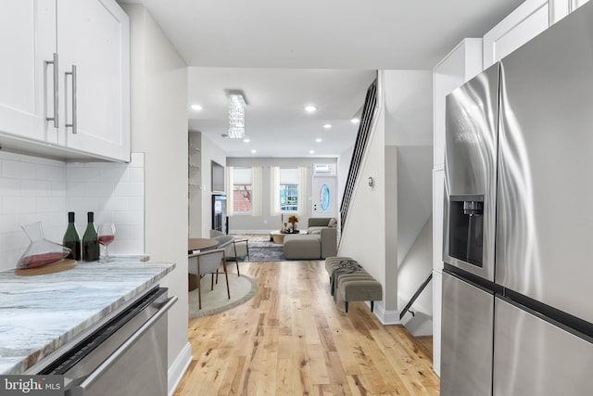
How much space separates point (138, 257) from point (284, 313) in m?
2.11

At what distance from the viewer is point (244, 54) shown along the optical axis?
7.19 feet

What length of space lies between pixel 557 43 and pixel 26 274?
214cm

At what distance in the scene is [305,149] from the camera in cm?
910

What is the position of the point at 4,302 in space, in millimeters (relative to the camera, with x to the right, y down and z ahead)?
(-943, 338, 944)

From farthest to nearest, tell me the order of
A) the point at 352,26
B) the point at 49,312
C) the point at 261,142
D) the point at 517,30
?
the point at 261,142, the point at 352,26, the point at 517,30, the point at 49,312

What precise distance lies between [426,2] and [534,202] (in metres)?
1.26

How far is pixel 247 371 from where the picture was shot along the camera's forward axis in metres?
2.24

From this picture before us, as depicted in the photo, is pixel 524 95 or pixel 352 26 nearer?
pixel 524 95

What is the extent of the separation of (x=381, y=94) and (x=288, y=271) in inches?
134

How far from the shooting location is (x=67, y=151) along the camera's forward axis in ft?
4.42

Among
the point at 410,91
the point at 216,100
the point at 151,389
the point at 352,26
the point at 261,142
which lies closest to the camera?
the point at 151,389

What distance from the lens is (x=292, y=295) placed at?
3980 millimetres

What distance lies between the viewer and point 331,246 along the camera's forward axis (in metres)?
6.21

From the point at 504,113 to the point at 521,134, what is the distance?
0.41 ft

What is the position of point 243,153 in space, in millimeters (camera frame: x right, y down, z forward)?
(-1798, -1501, 9875)

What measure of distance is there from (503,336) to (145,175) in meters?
1.87

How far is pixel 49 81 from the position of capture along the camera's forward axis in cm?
112

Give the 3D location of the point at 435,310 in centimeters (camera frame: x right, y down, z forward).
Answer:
(103, 84, 218)

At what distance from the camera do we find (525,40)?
4.60 feet

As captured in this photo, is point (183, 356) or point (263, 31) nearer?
point (263, 31)

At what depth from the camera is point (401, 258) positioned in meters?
4.13

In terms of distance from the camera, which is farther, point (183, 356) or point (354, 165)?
point (354, 165)
